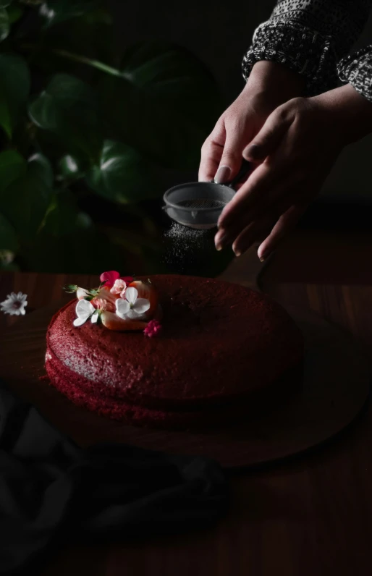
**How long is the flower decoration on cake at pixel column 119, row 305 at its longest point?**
approximately 4 inches

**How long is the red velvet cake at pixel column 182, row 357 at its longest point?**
approximately 9 inches

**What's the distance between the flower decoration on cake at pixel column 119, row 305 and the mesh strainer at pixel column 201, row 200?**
approximately 5 inches

